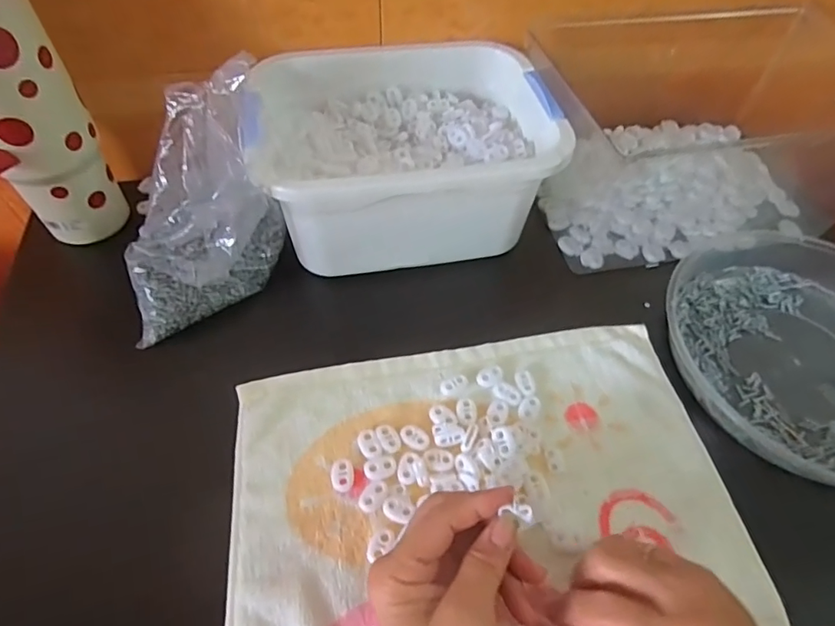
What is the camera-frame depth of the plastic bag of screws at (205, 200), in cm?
39.5
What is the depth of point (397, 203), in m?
0.405
